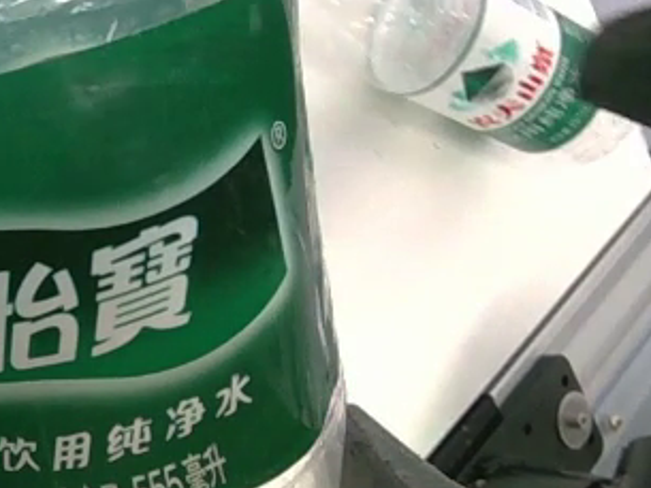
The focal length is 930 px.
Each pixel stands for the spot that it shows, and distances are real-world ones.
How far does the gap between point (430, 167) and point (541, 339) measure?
11.9 cm

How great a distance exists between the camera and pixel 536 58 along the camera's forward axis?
0.417 m

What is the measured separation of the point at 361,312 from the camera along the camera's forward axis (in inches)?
16.64

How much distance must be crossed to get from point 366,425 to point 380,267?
0.308 m

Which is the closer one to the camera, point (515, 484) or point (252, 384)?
point (252, 384)

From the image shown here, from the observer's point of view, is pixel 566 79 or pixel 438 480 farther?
pixel 566 79

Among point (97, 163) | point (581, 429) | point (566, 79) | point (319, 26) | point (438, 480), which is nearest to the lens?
point (97, 163)

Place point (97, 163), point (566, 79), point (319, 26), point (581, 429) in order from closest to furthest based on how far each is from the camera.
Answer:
point (97, 163) < point (319, 26) < point (566, 79) < point (581, 429)

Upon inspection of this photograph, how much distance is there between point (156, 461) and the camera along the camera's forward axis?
0.099 metres

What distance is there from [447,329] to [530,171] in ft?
0.350

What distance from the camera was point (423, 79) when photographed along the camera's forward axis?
40.1cm

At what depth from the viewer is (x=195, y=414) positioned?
99 millimetres

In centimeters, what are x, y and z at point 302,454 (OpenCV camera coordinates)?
(-0.3, 2.6, 11.3)

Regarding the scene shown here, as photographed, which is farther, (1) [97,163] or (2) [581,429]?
(2) [581,429]

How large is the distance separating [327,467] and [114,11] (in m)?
0.065

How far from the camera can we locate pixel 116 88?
0.272ft

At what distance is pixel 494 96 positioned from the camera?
41.7cm

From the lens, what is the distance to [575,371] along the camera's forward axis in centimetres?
52.9

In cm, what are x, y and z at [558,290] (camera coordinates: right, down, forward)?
(12.3, 2.7, 52.6)

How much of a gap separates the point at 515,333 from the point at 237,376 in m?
0.412

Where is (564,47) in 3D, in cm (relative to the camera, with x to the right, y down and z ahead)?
(10.1, -8.4, 42.8)

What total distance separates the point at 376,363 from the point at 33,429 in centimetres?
34.0

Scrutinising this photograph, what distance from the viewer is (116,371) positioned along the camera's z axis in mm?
93
